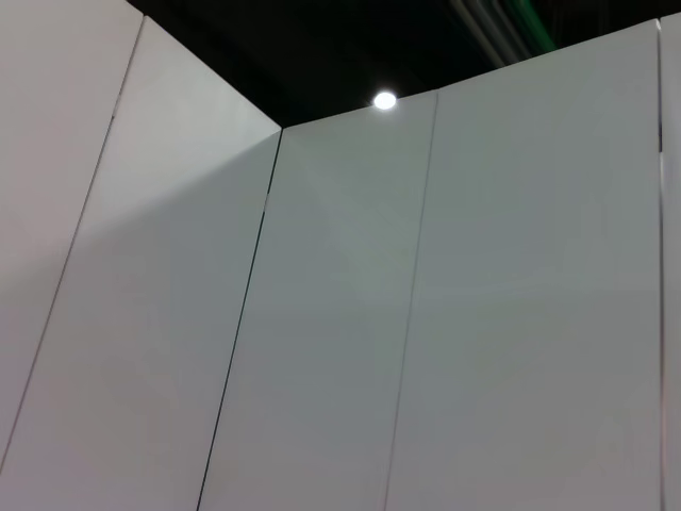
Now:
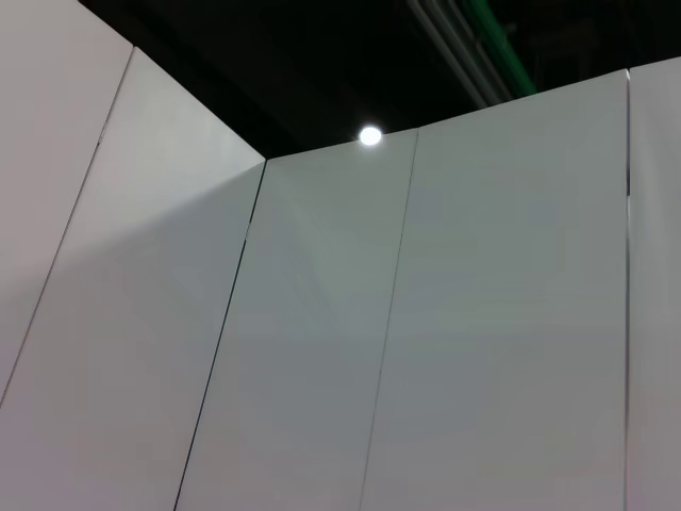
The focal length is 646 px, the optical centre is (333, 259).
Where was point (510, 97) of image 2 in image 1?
[528, 54]
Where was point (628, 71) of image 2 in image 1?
[658, 21]
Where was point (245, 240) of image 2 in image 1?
[263, 211]
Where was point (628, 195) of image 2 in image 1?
[660, 151]
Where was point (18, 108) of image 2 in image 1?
[29, 84]
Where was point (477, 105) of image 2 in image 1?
[494, 64]
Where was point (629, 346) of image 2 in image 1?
[663, 309]
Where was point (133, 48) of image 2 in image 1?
[143, 17]
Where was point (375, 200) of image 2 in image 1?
[394, 167]
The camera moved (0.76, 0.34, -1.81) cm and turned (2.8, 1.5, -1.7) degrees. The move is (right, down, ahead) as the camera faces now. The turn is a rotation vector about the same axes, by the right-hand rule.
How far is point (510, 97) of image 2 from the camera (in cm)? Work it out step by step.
Match in image 1: (528, 54)
Lens distortion: small
With the camera's turn undone = (528, 54) rotated by (-2.8, -1.5, 1.7) degrees = (513, 95)
Parallax in x = 513 - 510 = 3 px, too small to triangulate
Estimated depth: about 315.3 cm
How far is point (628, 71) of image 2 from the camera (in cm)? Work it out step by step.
Match in image 1: (658, 21)
Lens distortion: small
With the camera's turn undone = (658, 21) rotated by (-2.8, -1.5, 1.7) degrees = (638, 68)
Parallax in x = 638 - 628 = 10 px
Pixels from centre = 638 - 333 = 305 px
Depth = (focal length * move right - pixels from centre * move ahead) / parallax = (646 * 0.76 - 305 * (-1.81)) / 10 = (490.96 - (-552.05)) / 10 = 1043.01 / 10 = 104.3 cm
